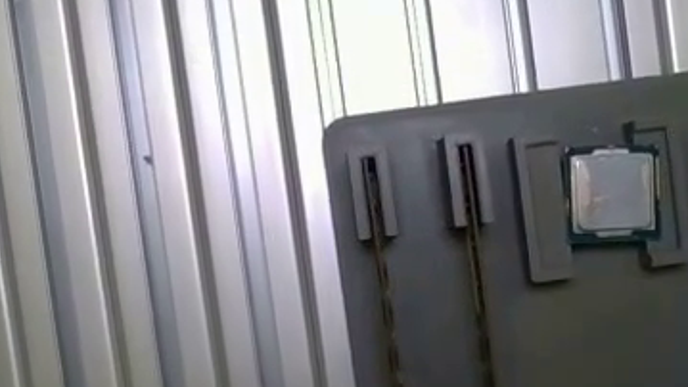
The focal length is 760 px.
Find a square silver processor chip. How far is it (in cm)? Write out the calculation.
Position in the image: (612, 194)
Edges: (611, 148), (614, 236)
Size in the image = √((614 − 611)² + (236 − 148)²) = 88 px
True size ≈ 3.4 cm
Depth = focal length × true size ÷ size in the image = 760 × 3.4 ÷ 88 = 29.4 cm
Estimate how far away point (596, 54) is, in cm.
30.5
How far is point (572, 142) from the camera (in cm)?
29.7
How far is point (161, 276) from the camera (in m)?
0.306
